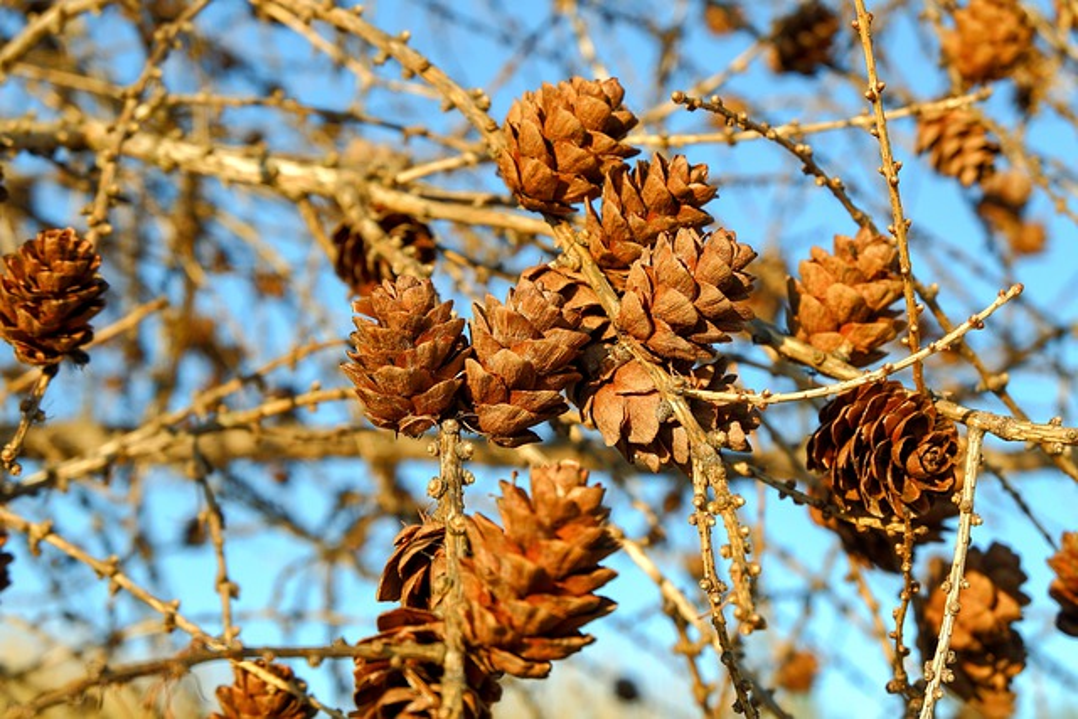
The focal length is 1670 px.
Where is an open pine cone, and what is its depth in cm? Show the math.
Location: (521, 362)
Opposite edges: (504, 445), (536, 285)
Apparent size = sqrt((536 - 504)^2 + (445 - 285)^2) = 163 px
True size: about 2.7 cm
Depth = focal length * true size / apparent size = 1670 * 2.7 / 163 = 27.7 cm
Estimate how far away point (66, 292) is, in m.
0.324
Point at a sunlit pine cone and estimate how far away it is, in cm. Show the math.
Location: (538, 571)
Opposite edges: (507, 672), (570, 462)
Apparent size = sqrt((570 - 507)^2 + (672 - 462)^2) = 219 px
True size: about 3.3 cm
Depth = focal length * true size / apparent size = 1670 * 3.3 / 219 = 25.2 cm
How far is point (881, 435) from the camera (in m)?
0.287
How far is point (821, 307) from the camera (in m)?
0.320
